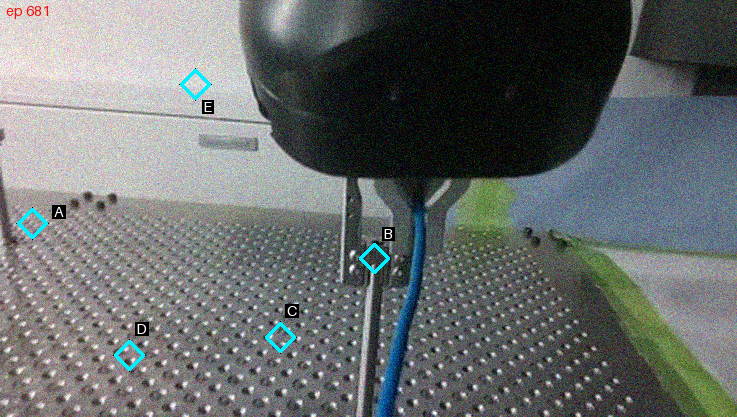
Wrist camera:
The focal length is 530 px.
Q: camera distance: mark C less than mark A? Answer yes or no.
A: yes
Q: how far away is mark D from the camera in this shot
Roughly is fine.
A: 34 cm
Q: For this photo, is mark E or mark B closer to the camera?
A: mark B
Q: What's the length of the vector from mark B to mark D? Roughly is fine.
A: 21 cm
